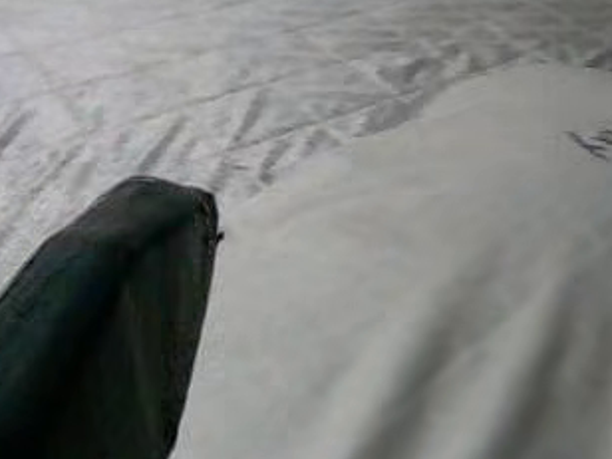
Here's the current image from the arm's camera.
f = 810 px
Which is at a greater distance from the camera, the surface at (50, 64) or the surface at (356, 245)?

The surface at (50, 64)

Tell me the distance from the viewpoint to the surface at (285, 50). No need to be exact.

Approx. 89 cm

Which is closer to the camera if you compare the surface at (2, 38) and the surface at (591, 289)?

The surface at (591, 289)

